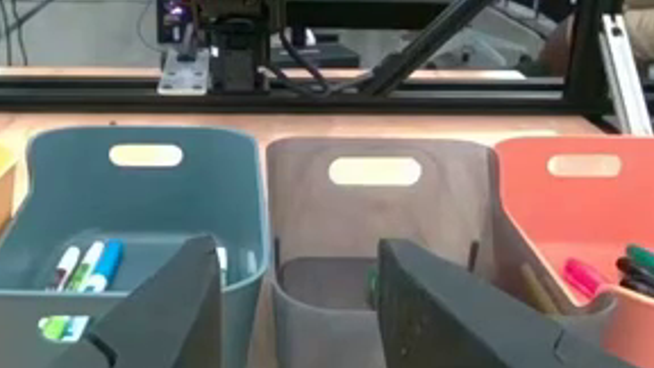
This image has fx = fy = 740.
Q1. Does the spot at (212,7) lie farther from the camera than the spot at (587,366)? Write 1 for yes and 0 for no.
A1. 1

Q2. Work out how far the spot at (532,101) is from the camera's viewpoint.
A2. 32.6 in.

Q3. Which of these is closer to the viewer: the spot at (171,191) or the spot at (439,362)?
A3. The spot at (439,362).

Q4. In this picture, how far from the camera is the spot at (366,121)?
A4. 30.3 in.

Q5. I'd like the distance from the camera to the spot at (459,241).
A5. 19.4 in.

